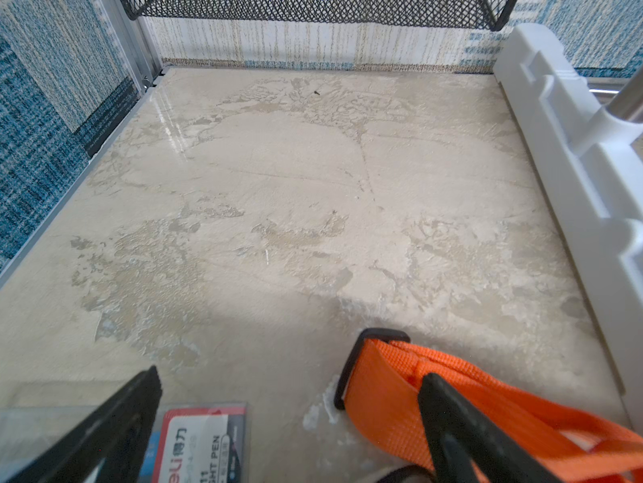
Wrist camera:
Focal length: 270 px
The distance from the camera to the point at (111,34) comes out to 12.1 inches.
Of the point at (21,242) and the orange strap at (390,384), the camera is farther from the point at (21,242).
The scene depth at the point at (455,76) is 13.8 inches.
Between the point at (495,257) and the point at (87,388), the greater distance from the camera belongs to the point at (495,257).
